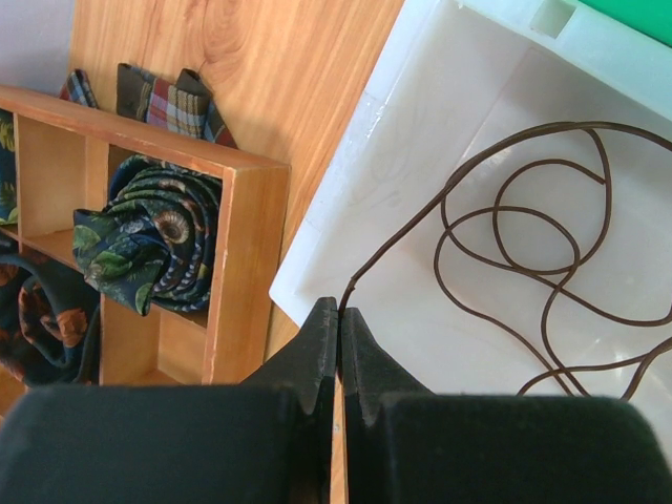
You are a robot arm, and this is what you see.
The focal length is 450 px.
How far does pixel (276,238) lie from the point of view of this shot?
(1) 0.39 m
(2) 0.26 m
2

How far does pixel (114,97) lie from the point of view of this shot?
(1) 1.11 m
(2) 2.01 m
(3) 0.33 m
(4) 0.61 m
3

How far does pixel (211,278) lie from the point of view of this shot?
(1) 1.85 m
(2) 0.24 m
(3) 0.93 m
(4) 0.47 m
2

